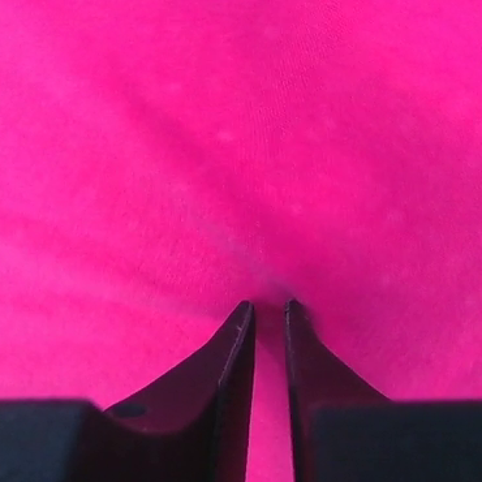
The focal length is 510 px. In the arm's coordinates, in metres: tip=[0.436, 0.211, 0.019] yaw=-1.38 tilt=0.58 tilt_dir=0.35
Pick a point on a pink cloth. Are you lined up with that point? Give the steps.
Pink cloth: pixel (422, 134)
Going straight down, the gripper lands at: (268, 312)
Error right in the picture ≈ 0.040 m
Error up in the picture ≈ 0.051 m
Picture right, in the arm's axes = (cos(yaw), sin(yaw)) = (cos(-1.38), sin(-1.38)) = (0.190, -0.982)
Picture up, in the arm's axes = (-sin(yaw), cos(yaw)) = (0.982, 0.190)
Move = error right × picture right + error up × picture up = 0.040 × (0.190, -0.982) + 0.051 × (0.982, 0.190) = (0.058, -0.030) m
Goal = tip + move = (0.436, 0.211) + (0.058, -0.030) = (0.494, 0.181) m
Length of the move = √(0.058² + (-0.030)²) = 0.065 m
Lined up (within 0.02 m)? 0.065 ≥ 0.02, so no
